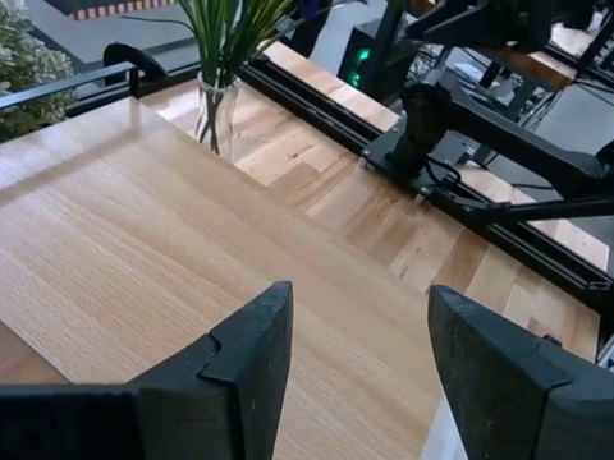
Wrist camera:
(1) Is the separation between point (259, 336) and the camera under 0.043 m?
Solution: No
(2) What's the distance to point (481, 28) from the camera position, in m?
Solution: 0.410 m from the camera.
